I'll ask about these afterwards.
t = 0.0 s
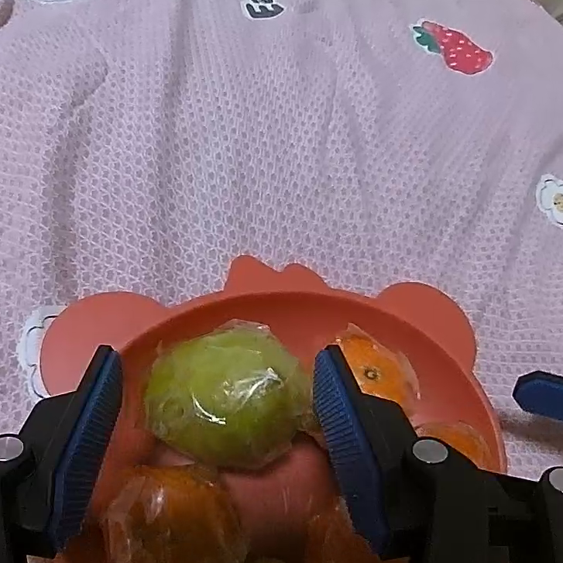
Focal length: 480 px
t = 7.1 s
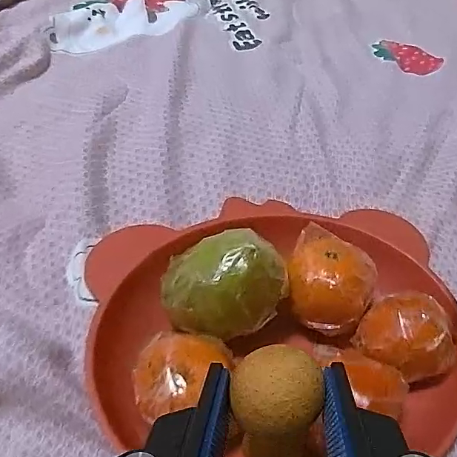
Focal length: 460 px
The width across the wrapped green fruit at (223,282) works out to 5.0cm.
